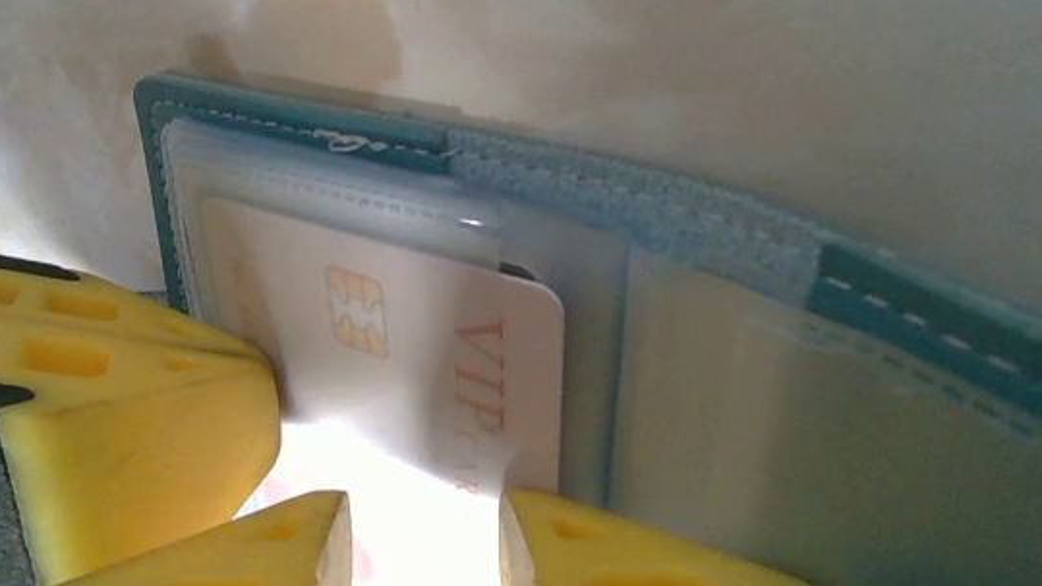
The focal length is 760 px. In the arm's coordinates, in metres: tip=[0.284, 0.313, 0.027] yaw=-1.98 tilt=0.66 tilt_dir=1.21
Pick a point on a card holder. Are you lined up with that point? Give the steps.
Card holder: pixel (791, 399)
Where the gripper would land if lowered straight down: (459, 494)
Gap right in the picture ~ 0.033 m
Gap up in the picture ~ 0.030 m
Picture right, in the arm's axes = (cos(yaw), sin(yaw)) = (cos(-1.98), sin(-1.98)) = (-0.398, -0.917)
Picture up, in the arm's axes = (-sin(yaw), cos(yaw)) = (0.917, -0.398)
Move = gap right * picture right + gap up * picture up = 0.033 * (-0.398, -0.917) + 0.030 * (0.917, -0.398) = (0.014, -0.042) m
New position = tip + move = (0.284, 0.313) + (0.014, -0.042) = (0.298, 0.271) m
Distance to move = sqrt(0.014**2 + (-0.042)**2) = 0.044 m
Lined up (within 0.02 m)? 0.044 >= 0.02, so no
